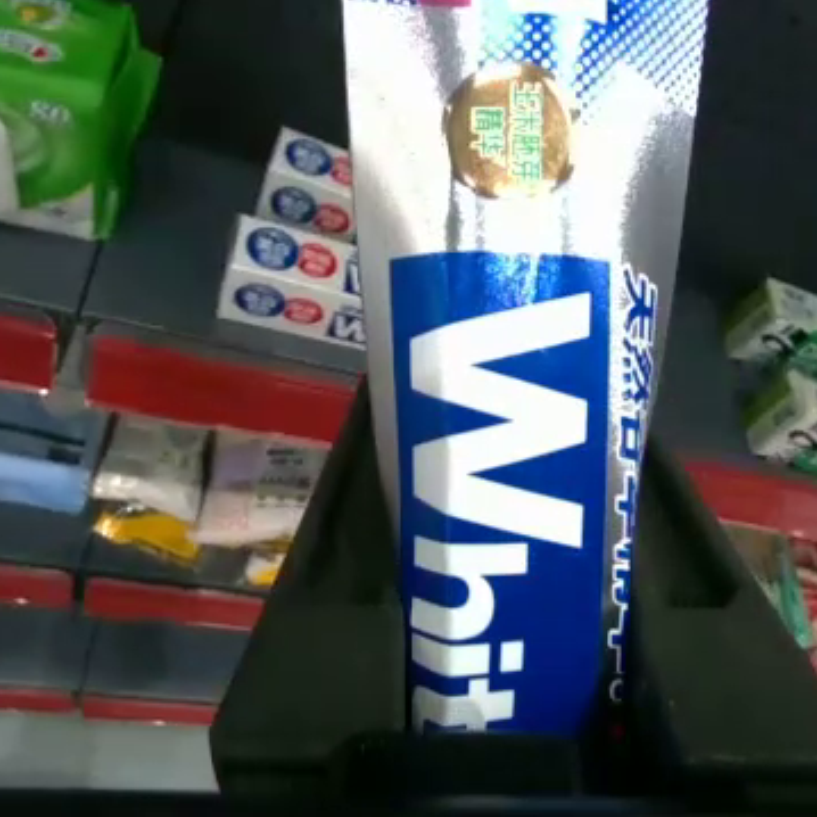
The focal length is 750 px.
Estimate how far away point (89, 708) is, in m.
1.04
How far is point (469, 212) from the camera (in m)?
0.07
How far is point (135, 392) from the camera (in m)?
0.38
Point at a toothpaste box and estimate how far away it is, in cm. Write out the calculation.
Position in the image: (290, 278)
Endpoints: (289, 331), (311, 235)
Span in pixels = √((311 - 289)² + (331 - 235)²) = 98 px
Actual span ≈ 5.0 cm
Depth = focal length · actual span / span in pixels = 750 · 5.0 / 98 = 38.3 cm
